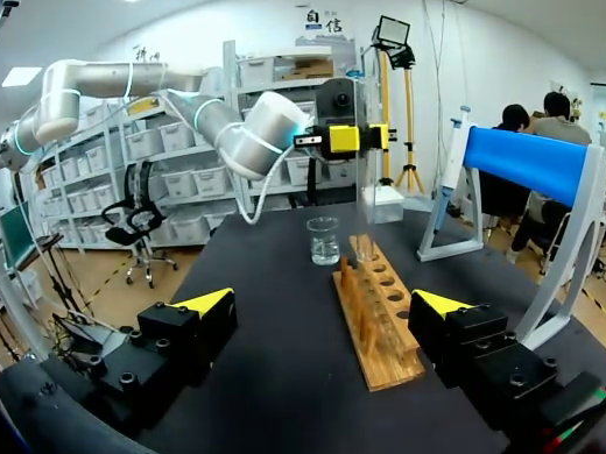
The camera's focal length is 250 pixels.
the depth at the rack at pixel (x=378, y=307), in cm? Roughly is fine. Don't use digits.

twenty-seven centimetres

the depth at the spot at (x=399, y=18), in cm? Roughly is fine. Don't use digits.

one hundred seventy-two centimetres

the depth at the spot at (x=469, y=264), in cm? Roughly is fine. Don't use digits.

forty-one centimetres

